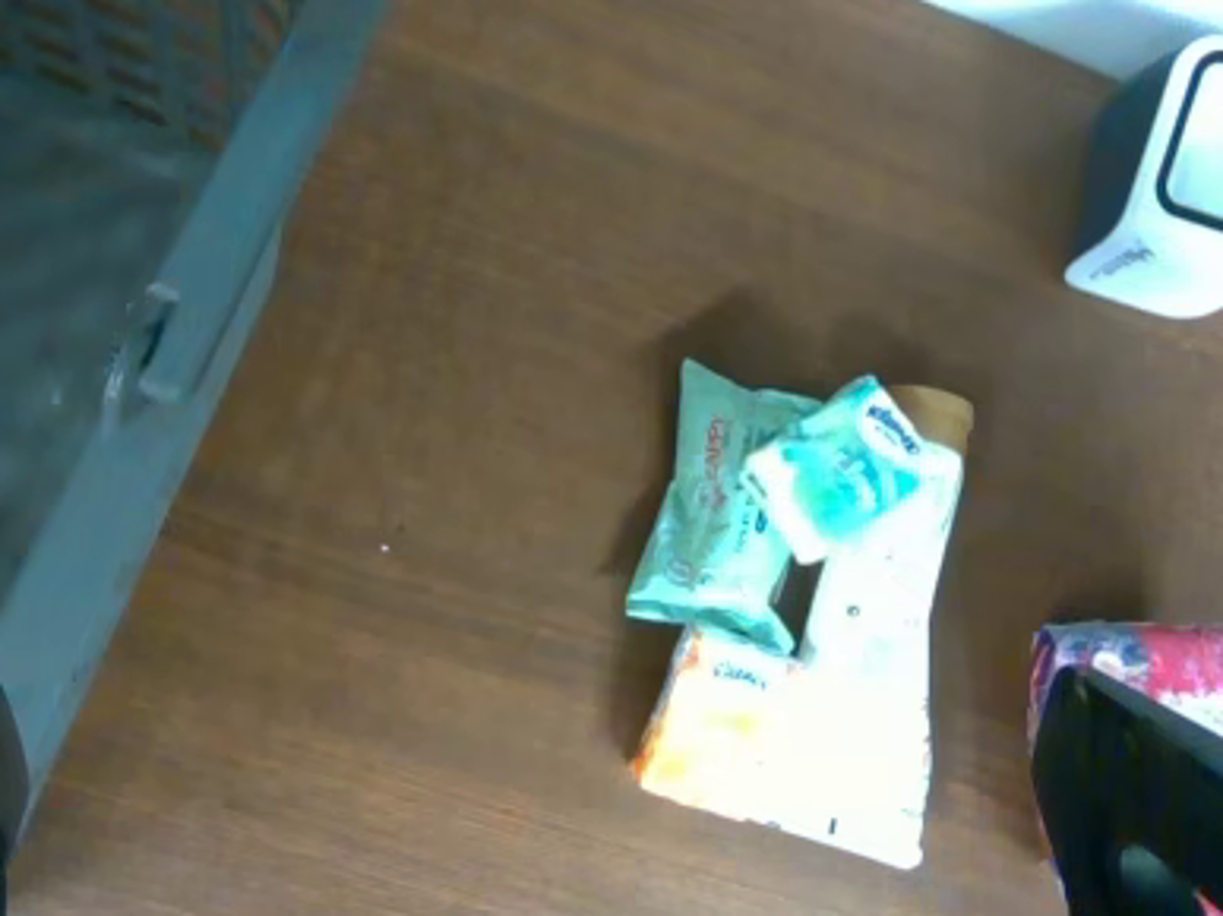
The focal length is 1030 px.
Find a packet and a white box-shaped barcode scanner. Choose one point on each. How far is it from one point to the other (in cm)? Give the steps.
Packet: pixel (712, 566), depth ≈ 46.0 cm
White box-shaped barcode scanner: pixel (1205, 127), depth ≈ 51.1 cm
Difference in the image plane ≈ 33.2 cm
Depth difference = 51.1 − 46.0 = 5.1 cm
Straight-line distance = √(difference in the image plane² + depth difference²) = √(33.2² + 5.1²) = 33.6 cm
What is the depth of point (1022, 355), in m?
0.56
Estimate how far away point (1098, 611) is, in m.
0.53
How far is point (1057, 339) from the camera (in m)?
0.56
